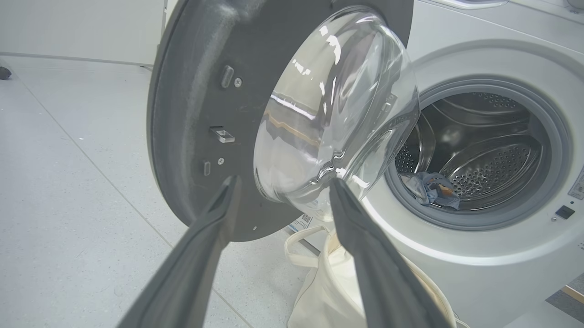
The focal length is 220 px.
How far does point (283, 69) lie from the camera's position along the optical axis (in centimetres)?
19.5

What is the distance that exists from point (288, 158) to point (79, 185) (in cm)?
82.7

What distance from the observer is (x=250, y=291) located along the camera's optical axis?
586mm

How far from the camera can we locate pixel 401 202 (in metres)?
0.584

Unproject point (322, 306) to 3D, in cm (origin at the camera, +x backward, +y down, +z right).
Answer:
(-45.0, 30.2, 6.6)

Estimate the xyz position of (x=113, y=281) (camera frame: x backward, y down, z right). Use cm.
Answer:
(-50.0, 28.5, -40.6)

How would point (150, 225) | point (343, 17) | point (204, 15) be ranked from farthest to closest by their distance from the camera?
1. point (150, 225)
2. point (343, 17)
3. point (204, 15)

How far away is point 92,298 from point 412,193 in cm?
80.4

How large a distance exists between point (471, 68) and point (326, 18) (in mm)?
407

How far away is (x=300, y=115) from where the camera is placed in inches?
8.46

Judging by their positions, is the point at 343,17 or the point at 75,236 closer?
the point at 343,17

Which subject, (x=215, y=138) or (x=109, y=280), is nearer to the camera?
(x=215, y=138)

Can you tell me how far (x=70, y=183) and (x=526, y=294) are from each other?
126.8cm

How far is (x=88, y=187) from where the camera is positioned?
70.5 cm

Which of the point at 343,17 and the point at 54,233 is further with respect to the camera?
the point at 54,233

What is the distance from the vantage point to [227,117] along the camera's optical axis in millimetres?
184

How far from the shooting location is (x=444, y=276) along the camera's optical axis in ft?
1.801

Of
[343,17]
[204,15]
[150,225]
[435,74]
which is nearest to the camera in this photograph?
[204,15]

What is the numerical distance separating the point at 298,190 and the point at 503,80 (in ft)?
1.537

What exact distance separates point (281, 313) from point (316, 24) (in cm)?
63.0

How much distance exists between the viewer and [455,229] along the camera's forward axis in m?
0.531

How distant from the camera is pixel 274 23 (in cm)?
17.0

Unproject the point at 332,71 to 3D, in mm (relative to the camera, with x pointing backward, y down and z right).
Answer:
(-211, -82, 40)
